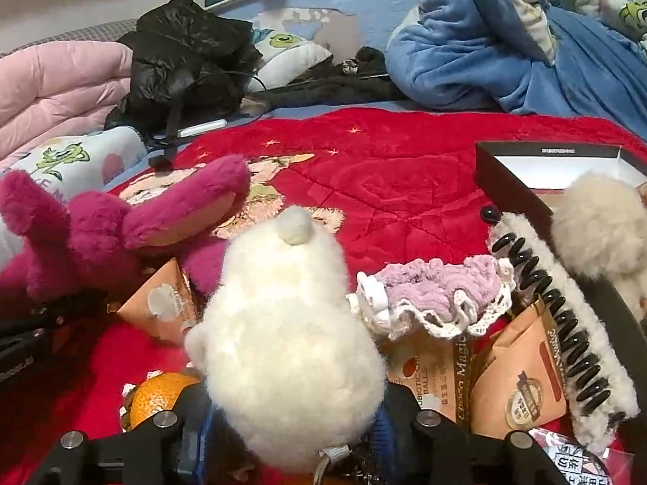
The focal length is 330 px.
Query: I'm about to grab the white plush at (292, 368). How wide is it? (in cm)
Result: 4.4 centimetres
Query: nearer the camera? the red blanket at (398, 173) or the white plush at (292, 368)
Result: the white plush
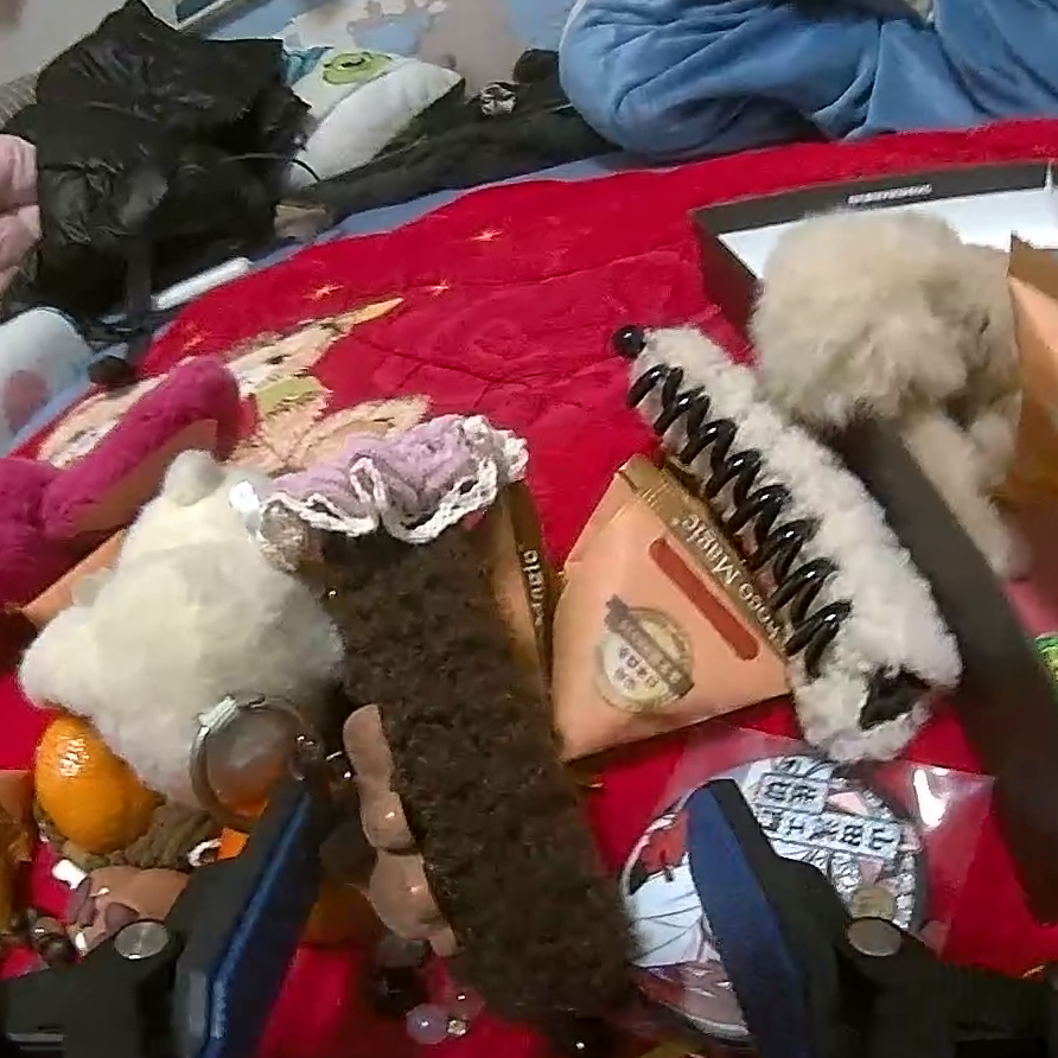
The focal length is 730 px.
Query: I'm about to grab the brown fuzzy plush keychain. How wide is it? (in cm)
Result: 2.6 centimetres
Query: nearer the camera? the brown fuzzy plush keychain or the small beige plush at (877, 314)
Result: the brown fuzzy plush keychain
